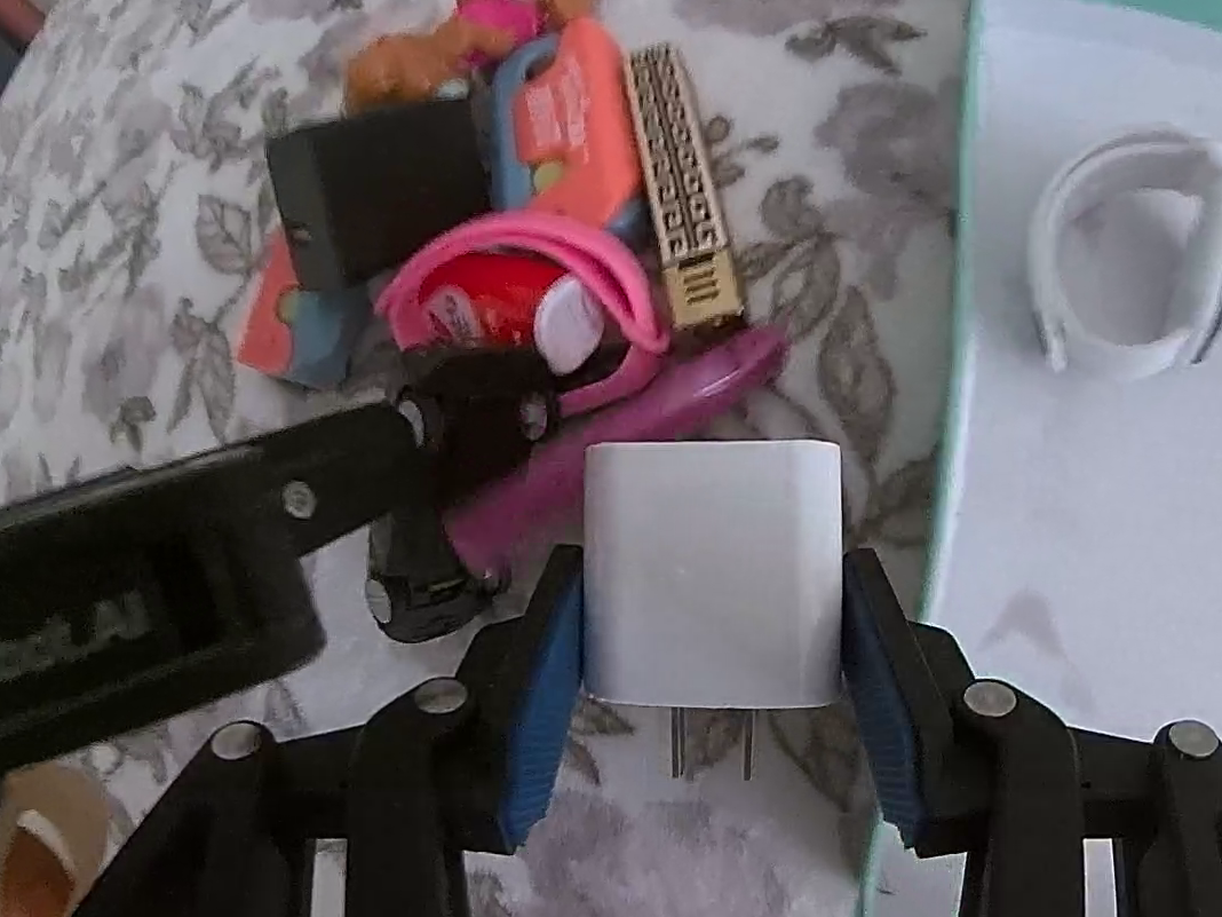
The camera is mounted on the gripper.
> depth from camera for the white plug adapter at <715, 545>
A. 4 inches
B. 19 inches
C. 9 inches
A
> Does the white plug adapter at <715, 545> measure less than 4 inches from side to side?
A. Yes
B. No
A
